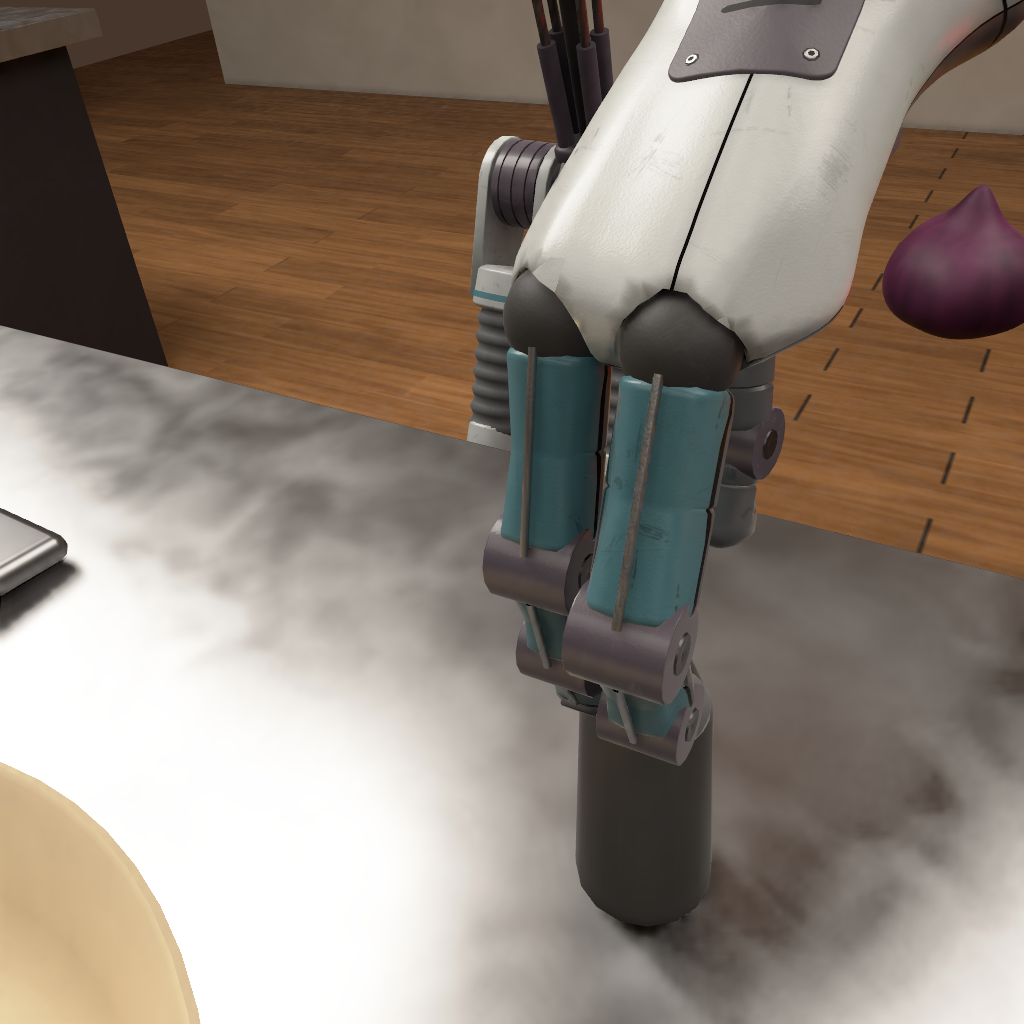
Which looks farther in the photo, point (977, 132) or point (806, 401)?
point (977, 132)

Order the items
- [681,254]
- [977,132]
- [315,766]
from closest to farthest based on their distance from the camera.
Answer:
[681,254] < [315,766] < [977,132]

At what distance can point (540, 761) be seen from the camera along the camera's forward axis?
41.0cm

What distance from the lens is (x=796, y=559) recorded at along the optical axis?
50.5 centimetres

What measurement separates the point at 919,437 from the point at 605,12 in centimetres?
331.6

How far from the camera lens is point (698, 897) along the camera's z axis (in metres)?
0.35

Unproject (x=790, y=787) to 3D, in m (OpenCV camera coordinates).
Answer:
(0.115, 0.113, 0.390)

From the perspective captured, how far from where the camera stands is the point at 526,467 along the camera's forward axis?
20.1cm

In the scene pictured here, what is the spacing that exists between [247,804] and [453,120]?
5015 millimetres

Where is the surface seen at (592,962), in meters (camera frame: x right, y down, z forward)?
(0.029, 0.160, 0.337)

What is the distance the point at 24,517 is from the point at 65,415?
5.04 inches

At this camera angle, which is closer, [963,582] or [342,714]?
[342,714]

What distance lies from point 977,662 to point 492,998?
0.872 feet

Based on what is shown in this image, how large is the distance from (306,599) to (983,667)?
1.098 ft

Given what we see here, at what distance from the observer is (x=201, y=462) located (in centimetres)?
62.6

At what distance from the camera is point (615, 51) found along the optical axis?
4715 mm

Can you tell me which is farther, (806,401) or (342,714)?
(806,401)

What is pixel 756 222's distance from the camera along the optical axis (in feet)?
0.56

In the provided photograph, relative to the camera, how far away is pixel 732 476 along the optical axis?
0.951ft

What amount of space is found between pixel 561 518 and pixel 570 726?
239 mm

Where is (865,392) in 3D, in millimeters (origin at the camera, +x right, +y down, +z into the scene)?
(913, -309, 2450)

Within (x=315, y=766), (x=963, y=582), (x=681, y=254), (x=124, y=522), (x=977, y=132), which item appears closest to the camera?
(x=681, y=254)

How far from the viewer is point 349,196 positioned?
13.257ft
